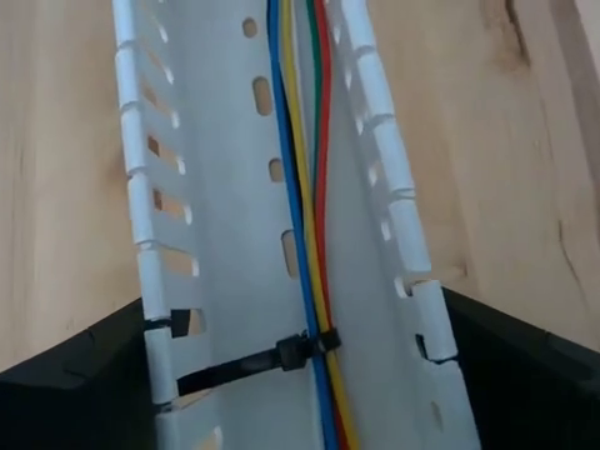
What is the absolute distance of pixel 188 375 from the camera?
0.292 feet

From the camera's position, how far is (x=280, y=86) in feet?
0.408

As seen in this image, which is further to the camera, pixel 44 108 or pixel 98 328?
pixel 44 108

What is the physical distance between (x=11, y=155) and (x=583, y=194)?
0.173 m

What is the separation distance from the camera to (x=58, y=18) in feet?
0.450

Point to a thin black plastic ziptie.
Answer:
(248, 368)

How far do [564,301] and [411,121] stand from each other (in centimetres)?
6.2

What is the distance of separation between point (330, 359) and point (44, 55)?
0.453ft

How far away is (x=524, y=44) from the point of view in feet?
0.397

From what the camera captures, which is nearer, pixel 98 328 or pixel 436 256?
pixel 98 328

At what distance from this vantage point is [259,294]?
0.370ft

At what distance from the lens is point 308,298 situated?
0.368ft

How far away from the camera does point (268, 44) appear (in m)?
0.128

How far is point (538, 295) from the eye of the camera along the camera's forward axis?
107mm

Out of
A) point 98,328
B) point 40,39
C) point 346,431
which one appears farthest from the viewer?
point 40,39

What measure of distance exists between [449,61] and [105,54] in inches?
4.35

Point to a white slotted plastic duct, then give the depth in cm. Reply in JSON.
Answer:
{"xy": [284, 238], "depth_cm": 11.7}

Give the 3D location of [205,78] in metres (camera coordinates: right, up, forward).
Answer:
(-0.030, 0.046, 0.126)

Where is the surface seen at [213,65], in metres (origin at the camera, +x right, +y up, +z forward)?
(-0.028, 0.051, 0.127)

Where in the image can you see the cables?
[309,150]
